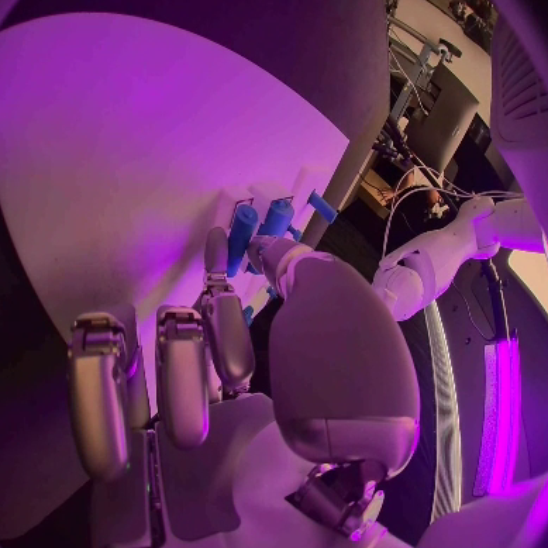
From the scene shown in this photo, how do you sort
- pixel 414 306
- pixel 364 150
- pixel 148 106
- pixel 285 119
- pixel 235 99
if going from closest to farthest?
pixel 148 106
pixel 235 99
pixel 285 119
pixel 414 306
pixel 364 150

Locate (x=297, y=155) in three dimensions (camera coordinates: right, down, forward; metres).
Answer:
(0.025, -0.093, 0.174)

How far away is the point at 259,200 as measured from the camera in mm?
139

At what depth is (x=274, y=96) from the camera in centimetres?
10.4

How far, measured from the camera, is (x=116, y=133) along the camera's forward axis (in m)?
0.047

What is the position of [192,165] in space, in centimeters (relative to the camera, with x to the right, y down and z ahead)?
(-4.1, -4.6, 8.7)

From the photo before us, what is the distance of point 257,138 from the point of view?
4.55 inches

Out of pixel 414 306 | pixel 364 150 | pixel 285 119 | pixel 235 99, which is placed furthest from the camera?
pixel 364 150

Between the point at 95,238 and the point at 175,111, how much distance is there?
5.6 centimetres

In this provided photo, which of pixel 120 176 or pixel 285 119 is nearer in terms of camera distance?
pixel 120 176

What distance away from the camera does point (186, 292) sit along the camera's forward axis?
0.480 feet

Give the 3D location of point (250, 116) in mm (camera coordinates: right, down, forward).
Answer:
(-12, -76, 99)

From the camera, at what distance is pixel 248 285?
27.9 centimetres

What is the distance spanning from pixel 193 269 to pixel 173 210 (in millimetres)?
53

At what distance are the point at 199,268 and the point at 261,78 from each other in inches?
4.58

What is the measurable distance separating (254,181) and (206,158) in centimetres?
5.4

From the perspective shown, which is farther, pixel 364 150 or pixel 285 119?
pixel 364 150

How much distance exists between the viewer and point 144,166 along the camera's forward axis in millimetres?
65

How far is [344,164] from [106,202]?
1.340 ft

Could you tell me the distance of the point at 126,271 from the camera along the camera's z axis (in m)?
0.083

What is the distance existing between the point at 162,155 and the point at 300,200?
0.186 meters

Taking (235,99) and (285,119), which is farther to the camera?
(285,119)

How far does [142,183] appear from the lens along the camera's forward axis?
2.69 inches
